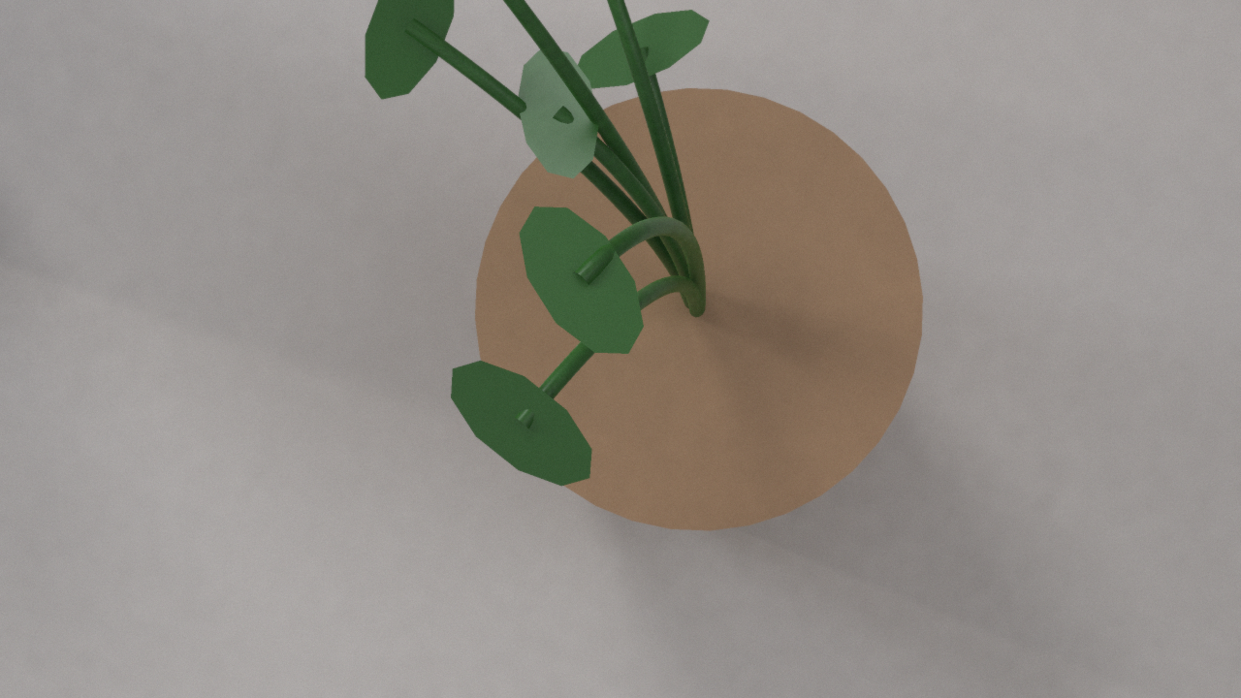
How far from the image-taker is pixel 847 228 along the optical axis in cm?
86.0

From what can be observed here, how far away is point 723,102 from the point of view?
0.865m

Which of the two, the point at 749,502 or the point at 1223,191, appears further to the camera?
the point at 1223,191

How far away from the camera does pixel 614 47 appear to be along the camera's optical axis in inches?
31.78

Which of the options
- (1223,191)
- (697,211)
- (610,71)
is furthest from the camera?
(1223,191)

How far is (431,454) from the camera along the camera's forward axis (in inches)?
37.82

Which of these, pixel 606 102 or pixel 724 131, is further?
pixel 606 102

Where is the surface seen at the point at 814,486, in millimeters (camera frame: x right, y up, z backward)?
(51, -36, -851)

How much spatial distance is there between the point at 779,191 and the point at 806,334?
39 millimetres

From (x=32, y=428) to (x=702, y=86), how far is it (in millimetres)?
226

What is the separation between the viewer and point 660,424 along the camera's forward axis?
0.853m

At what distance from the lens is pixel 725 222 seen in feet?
2.824

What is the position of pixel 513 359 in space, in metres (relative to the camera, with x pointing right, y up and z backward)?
(-0.028, -0.003, -0.856)

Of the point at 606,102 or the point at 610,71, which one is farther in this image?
the point at 606,102

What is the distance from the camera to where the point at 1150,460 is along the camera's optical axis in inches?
37.75

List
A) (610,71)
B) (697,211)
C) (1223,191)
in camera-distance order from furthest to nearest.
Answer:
(1223,191) > (697,211) > (610,71)

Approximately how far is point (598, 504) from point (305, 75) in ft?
0.653

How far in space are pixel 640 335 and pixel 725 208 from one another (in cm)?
4.1

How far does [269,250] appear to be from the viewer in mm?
970

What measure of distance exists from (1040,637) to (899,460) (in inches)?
2.63

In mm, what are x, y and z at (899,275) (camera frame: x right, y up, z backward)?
(74, 20, -858)

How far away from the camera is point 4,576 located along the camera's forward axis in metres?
0.957

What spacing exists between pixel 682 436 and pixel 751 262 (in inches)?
1.99
